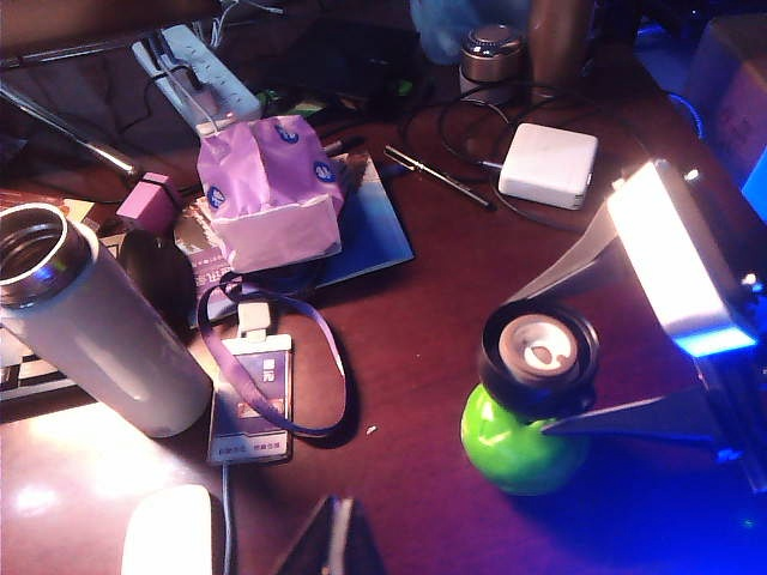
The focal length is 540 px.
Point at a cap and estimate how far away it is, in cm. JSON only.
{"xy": [539, 352], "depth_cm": 29.8}
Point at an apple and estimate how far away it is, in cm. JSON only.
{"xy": [521, 449], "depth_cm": 32.7}
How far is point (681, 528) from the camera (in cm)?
35.7
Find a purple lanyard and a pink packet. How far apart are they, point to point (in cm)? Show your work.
Purple lanyard: at (253, 397), depth: about 42.5 cm
Pink packet: at (270, 193), depth: about 43.4 cm
Difference in the image plane: about 16.1 cm
Depth difference = 43.4 - 42.5 = 0.9 cm
Straight-line distance = sqrt(difference in the image plane^2 + depth difference^2) = sqrt(16.1^2 + 0.9^2) = 16.1 cm
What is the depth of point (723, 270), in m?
0.184
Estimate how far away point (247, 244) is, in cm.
44.8
